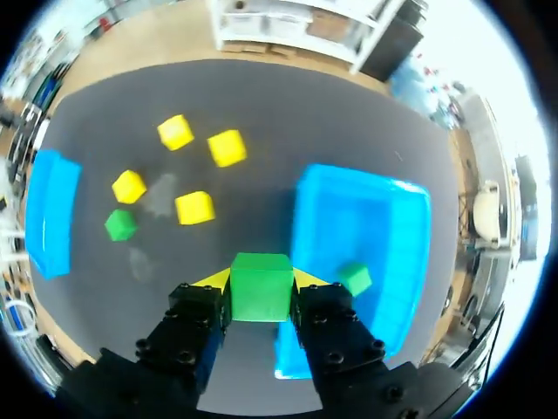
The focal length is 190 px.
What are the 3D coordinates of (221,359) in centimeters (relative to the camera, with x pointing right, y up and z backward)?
(-6.9, -22.6, -19.1)

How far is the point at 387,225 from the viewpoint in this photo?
22.5cm

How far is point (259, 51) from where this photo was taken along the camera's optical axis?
1.041 metres

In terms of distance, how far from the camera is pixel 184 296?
7.9 cm

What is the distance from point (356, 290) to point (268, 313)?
138 mm

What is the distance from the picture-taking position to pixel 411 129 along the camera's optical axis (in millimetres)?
251

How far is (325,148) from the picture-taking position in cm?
23.2

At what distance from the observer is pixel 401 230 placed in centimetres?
20.6

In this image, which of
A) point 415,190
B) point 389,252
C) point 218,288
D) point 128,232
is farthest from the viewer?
point 389,252

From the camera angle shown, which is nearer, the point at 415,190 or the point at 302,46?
the point at 415,190

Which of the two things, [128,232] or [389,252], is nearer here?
[128,232]

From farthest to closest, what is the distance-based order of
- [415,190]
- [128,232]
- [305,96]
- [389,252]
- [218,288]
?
[305,96], [389,252], [128,232], [415,190], [218,288]

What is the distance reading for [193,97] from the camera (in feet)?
0.762

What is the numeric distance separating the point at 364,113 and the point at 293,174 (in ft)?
0.553

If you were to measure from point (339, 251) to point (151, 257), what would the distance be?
0.808 ft

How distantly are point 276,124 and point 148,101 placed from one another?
22.5cm

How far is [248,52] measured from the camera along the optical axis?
3.487 feet

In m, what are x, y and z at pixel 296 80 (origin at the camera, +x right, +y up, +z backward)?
(0.045, 0.196, -0.244)

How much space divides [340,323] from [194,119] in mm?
273

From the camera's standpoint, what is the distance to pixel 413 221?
182 mm

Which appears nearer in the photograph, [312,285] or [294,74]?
[312,285]

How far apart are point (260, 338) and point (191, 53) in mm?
1780

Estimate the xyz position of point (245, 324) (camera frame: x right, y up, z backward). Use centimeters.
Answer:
(-2.9, -15.5, -20.0)
